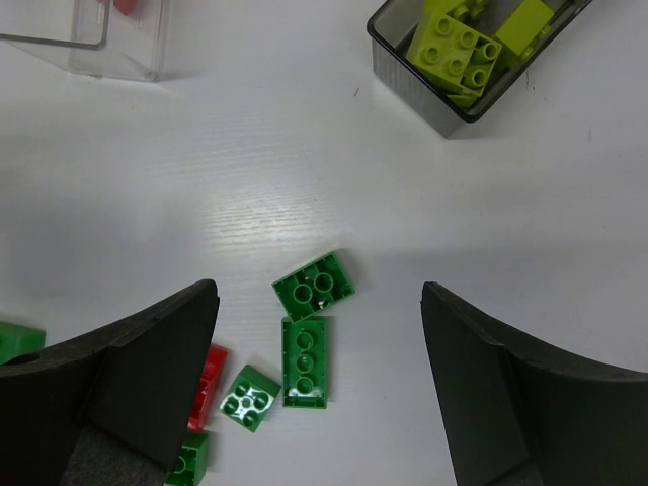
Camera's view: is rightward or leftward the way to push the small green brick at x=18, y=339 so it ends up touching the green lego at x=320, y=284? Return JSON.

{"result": "rightward"}

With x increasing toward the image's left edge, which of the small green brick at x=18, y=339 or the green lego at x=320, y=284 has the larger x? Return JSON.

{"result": "the small green brick"}

